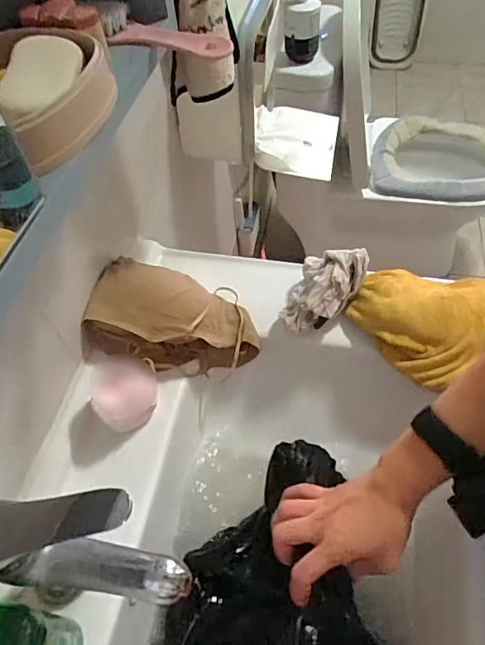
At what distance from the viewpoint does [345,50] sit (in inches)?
50.84

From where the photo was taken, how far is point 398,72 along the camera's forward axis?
7.321 feet

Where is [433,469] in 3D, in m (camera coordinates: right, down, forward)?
(0.161, 0.123, 0.422)

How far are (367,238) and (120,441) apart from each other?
1.043 m

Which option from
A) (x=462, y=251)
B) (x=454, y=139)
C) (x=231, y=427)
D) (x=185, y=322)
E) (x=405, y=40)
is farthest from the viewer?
(x=405, y=40)

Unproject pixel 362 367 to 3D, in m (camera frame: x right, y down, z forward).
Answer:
(0.147, 0.054, 0.599)

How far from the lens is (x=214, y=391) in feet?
2.038

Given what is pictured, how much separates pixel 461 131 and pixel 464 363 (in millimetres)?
1126

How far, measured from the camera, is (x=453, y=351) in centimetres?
54.1

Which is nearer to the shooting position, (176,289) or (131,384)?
(131,384)

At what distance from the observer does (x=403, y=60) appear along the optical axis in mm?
2213

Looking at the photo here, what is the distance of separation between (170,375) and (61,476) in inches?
5.95

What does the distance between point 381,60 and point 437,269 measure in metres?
1.218

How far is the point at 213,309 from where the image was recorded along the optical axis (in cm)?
59.0

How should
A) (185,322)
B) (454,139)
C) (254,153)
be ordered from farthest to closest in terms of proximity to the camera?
(454,139)
(254,153)
(185,322)

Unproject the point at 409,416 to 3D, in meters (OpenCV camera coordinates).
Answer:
(0.200, 0.112, 0.594)

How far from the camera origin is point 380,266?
4.827ft

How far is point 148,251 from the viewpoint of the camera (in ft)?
2.223

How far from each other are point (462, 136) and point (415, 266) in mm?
406

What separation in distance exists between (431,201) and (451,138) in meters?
0.278

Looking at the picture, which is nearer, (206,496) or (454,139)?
(206,496)

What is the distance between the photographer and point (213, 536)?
582 millimetres

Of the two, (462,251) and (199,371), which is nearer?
(199,371)
